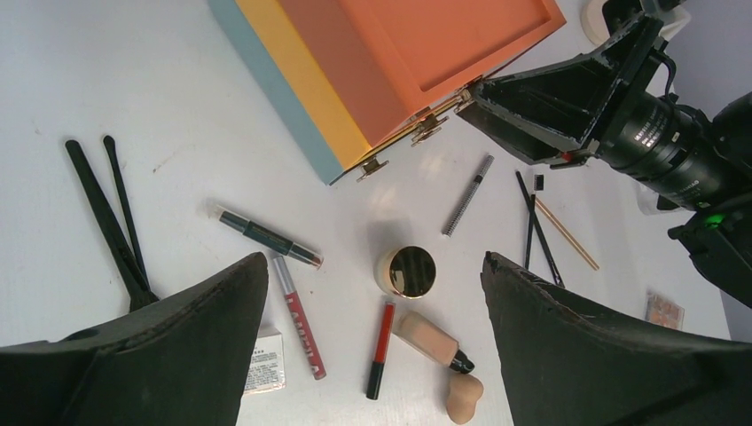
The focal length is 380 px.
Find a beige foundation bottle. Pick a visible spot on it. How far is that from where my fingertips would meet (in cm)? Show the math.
Where the fingertips would meet: at (374, 260), depth ≈ 14.9 cm
Beige foundation bottle: at (416, 330), depth ≈ 41.3 cm
Forward = object depth − fingertip depth = 41.3 − 14.9 = 26.4 cm
Right of the fingertips ≈ 4.3 cm
Down from the fingertips ≈ 10.8 cm
Straight-line distance = √(forward² + right² + down²) = √(26.4² + 4.3² + 10.8²) = 28.8 cm
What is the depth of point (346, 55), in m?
0.246
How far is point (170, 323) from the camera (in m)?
0.082
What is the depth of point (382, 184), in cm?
45.2
